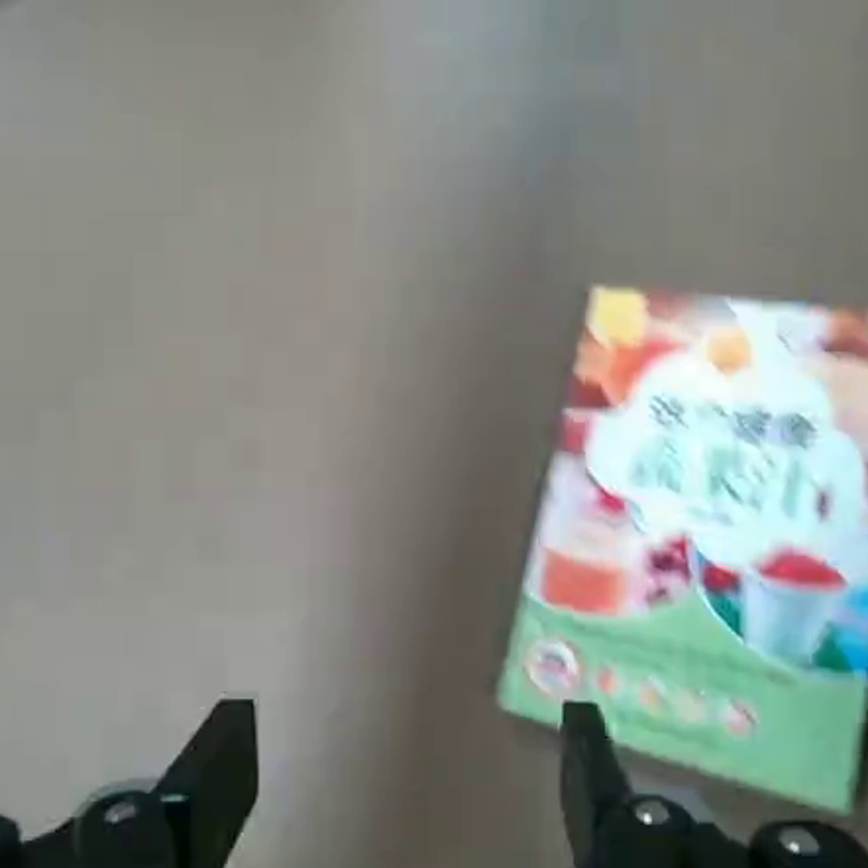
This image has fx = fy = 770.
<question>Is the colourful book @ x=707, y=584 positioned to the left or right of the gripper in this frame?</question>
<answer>right</answer>
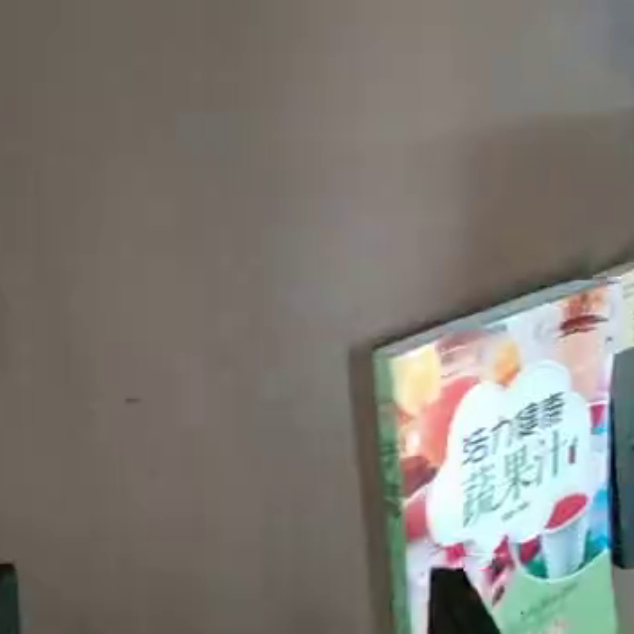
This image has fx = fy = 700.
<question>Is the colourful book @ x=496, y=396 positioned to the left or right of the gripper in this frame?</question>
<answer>right</answer>
